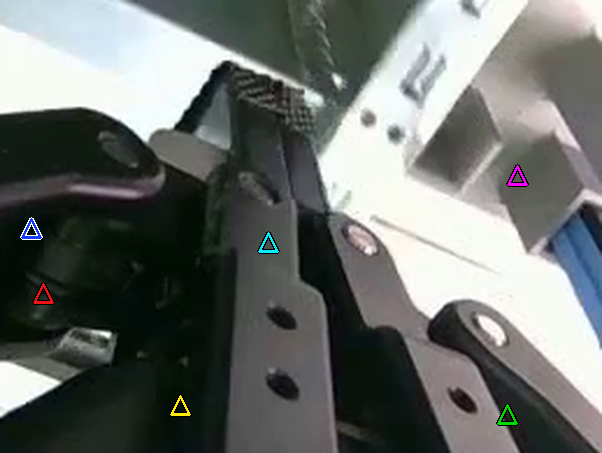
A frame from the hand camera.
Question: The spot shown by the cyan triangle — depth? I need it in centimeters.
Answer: 10.7

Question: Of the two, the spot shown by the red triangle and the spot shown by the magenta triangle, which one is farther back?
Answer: spot shown by the magenta triangle

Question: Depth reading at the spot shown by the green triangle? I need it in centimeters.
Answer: 11.0

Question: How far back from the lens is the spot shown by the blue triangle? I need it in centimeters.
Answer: 10.1

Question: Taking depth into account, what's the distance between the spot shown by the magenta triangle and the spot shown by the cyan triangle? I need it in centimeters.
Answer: 32.1

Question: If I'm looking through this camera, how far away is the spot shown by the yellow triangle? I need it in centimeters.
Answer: 8.6

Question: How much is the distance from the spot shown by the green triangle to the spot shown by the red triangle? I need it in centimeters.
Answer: 5.5

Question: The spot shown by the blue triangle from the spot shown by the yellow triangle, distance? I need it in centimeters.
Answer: 2.9

